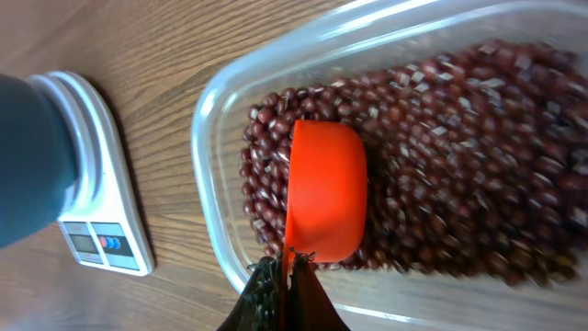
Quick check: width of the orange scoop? approximately 30 mm
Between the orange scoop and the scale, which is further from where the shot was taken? the scale
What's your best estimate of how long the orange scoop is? approximately 56 mm
